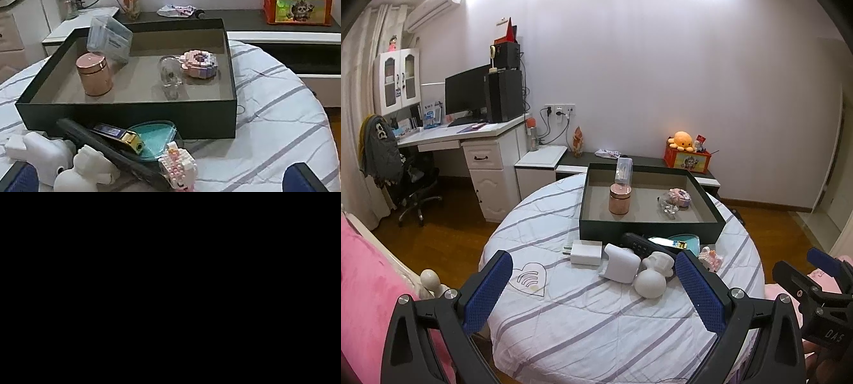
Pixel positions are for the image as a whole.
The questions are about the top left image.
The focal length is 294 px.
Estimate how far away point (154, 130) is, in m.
0.32
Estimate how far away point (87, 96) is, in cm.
44.3
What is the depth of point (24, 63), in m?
1.30
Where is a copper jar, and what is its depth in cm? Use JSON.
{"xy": [95, 74], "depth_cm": 42.0}
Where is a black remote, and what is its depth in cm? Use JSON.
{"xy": [112, 154], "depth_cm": 27.9}
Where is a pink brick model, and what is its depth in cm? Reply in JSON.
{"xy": [202, 63], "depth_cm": 42.8}
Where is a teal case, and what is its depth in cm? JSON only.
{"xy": [157, 139], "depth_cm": 30.6}
